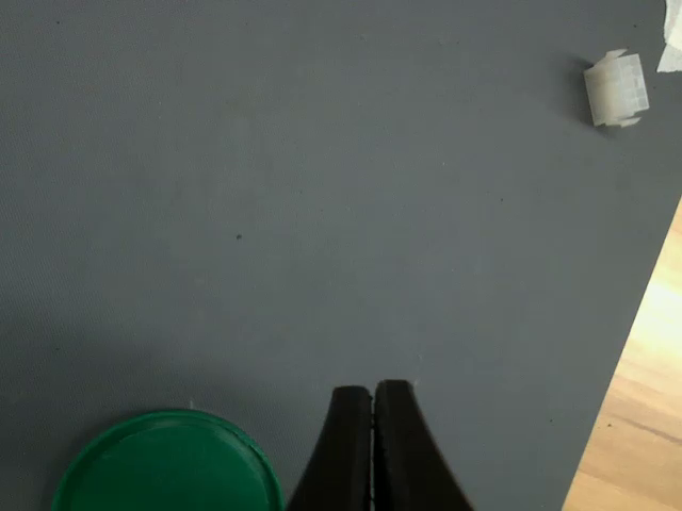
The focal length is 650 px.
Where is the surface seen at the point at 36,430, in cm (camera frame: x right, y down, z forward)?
(-11.5, 6.6, 24.7)

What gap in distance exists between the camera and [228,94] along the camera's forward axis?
10.16 inches

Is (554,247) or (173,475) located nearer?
(173,475)

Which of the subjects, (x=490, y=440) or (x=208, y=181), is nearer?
(x=208, y=181)

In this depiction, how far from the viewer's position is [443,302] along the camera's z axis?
10.84 inches

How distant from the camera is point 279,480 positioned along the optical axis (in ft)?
0.865

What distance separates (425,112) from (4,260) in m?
0.175

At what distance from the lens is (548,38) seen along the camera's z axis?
0.926ft

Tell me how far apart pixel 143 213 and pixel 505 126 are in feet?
0.508

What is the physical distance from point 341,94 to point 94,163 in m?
0.101

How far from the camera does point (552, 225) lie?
0.284 meters

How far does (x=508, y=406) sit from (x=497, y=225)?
0.078 m

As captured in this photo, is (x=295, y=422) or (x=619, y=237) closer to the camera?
(x=295, y=422)

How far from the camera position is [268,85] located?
261mm

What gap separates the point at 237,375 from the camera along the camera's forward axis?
10.23 inches

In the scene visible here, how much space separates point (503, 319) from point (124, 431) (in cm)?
16.1

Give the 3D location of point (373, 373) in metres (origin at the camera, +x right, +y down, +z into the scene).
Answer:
(0.013, 0.049, 0.270)

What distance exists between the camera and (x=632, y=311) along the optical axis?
0.957ft

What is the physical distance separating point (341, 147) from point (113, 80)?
92mm

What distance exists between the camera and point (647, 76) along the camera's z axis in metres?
0.291

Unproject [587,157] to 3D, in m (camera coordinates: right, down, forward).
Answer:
(0.108, -0.043, 0.286)
